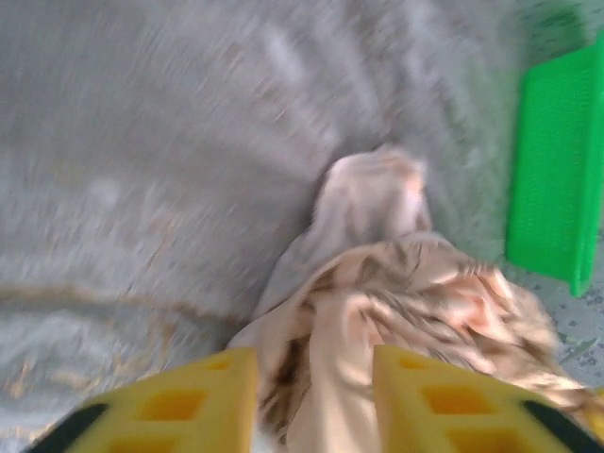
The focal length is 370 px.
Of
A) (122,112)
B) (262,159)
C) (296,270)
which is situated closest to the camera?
(122,112)

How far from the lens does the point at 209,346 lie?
0.173 meters

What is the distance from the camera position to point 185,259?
16.0 centimetres

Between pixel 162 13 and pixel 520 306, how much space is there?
31.2 centimetres

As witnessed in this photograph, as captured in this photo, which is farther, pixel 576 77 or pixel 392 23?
pixel 576 77

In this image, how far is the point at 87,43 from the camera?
4.93 inches

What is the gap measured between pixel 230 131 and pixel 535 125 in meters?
0.529

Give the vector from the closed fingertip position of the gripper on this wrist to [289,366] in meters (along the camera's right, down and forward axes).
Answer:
(-0.011, 0.044, 0.116)

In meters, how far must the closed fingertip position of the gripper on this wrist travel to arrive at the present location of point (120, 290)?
0.087

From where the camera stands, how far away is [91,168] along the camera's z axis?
0.425ft

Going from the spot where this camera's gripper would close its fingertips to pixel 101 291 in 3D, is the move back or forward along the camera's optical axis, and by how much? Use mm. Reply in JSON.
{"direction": "forward", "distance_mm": 43}

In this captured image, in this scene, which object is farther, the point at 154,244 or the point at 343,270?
the point at 343,270

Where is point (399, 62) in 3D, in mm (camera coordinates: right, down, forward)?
(72, -126, 283)

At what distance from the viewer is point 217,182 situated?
0.169 m

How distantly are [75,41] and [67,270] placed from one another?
0.078 metres

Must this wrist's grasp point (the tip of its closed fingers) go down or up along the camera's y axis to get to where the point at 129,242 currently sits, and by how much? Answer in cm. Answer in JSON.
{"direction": "up", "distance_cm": 2.9}

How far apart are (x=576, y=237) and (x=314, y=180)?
1.421 ft

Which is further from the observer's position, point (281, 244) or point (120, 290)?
point (281, 244)

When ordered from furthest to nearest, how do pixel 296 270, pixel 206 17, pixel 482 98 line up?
pixel 482 98 → pixel 296 270 → pixel 206 17

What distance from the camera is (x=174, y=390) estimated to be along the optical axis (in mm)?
70

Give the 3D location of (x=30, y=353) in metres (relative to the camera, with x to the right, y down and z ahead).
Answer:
(-0.091, 0.042, 0.120)

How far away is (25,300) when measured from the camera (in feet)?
0.388

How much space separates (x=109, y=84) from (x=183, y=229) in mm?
61

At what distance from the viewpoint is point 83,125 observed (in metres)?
0.126

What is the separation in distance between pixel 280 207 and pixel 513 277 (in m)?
0.571

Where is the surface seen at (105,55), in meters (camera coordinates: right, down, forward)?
(-0.071, -0.061, 0.130)

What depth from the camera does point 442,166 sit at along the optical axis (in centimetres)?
36.0
